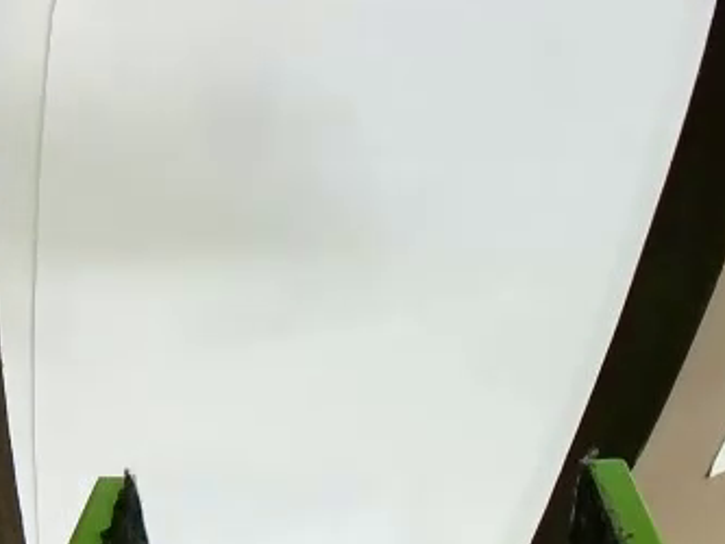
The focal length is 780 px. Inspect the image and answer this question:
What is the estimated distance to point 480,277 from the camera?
0.855 ft

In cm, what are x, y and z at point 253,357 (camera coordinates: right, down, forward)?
(-3.2, 2.6, 23.0)

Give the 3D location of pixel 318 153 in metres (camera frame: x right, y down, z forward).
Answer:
(-0.012, -0.032, 0.207)

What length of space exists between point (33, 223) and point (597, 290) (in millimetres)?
210

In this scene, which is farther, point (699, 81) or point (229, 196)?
point (699, 81)

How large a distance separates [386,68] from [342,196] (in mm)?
38

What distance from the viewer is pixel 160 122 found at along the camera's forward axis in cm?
18.1

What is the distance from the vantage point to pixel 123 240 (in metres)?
0.191

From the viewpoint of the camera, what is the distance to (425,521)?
1.041 ft

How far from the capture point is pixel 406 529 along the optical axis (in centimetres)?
31.4

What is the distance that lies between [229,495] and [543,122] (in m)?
0.159

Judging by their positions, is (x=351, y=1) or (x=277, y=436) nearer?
(x=351, y=1)

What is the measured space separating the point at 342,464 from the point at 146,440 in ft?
0.252

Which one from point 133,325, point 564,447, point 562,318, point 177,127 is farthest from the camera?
point 564,447

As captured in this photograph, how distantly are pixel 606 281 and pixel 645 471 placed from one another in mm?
171

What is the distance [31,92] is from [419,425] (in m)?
0.182

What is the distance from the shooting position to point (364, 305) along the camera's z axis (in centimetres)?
24.2

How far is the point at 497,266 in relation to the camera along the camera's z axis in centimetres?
26.1

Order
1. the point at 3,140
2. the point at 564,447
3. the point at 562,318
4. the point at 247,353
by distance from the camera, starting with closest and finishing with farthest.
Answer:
1. the point at 3,140
2. the point at 247,353
3. the point at 562,318
4. the point at 564,447

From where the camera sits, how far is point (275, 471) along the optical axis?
0.849 feet

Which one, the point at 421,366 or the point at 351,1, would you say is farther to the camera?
the point at 421,366

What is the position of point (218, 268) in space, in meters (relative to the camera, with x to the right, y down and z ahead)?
(-0.039, -0.001, 0.209)

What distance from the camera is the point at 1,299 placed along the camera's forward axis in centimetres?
18.1
